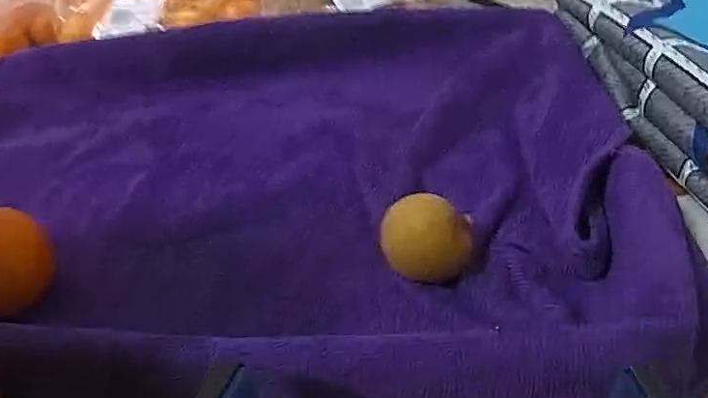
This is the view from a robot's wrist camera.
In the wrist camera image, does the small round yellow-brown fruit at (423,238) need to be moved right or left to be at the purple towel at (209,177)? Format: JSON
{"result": "left"}
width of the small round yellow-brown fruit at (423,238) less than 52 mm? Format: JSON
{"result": true}
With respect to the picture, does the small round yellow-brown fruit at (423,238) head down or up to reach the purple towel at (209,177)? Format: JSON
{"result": "up"}
